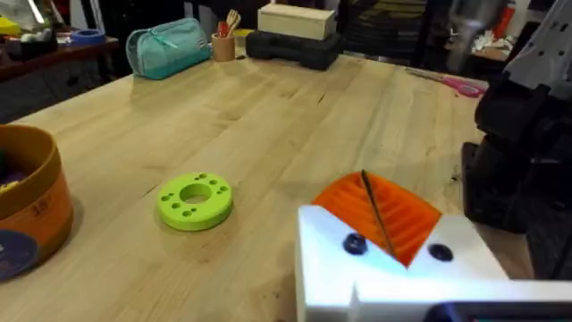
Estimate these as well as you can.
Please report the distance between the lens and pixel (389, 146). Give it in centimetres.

55.0 centimetres

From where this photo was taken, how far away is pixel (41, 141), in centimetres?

34.8 centimetres

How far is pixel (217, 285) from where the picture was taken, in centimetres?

31.5 centimetres

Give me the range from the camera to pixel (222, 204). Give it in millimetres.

380 millimetres

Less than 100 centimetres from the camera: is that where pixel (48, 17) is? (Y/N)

N

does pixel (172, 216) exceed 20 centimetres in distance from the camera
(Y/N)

Y

